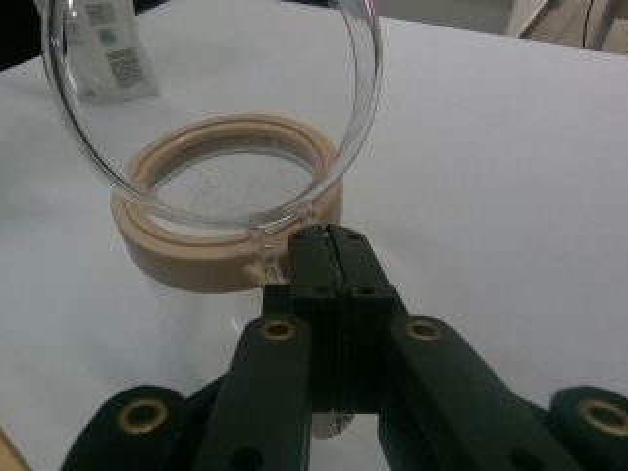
The z-distance from the camera to the spot at pixel (360, 369) is 0.08 m.
As far as I can tell, the spot at pixel (87, 356) is 0.20 m from the camera.
The distance from the camera to the spot at pixel (542, 248) is 0.24 m.
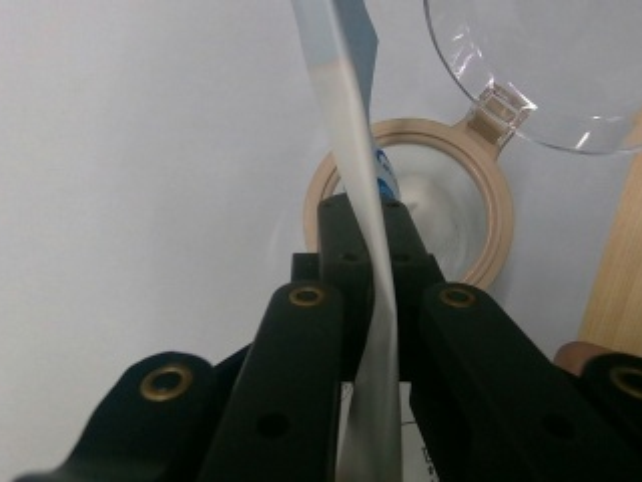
The z-distance from the camera to the spot at pixel (518, 356) is 0.06 m.
As far as I can tell, the spot at pixel (41, 270) is 0.29 m from the camera.
The distance from the camera to the spot at pixel (85, 33) is 0.30 m.
